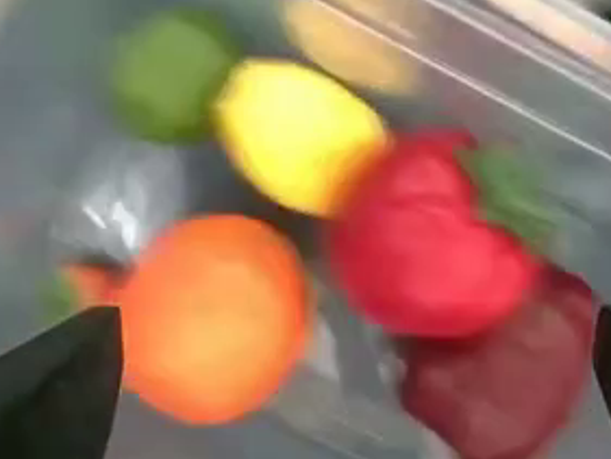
Before I do anything, I need to know how wide the yellow lemon at 296,135 is.
=> 0.060m
How far off is the yellow lemon at 296,135 from whoever took this picture?
=> 0.250m
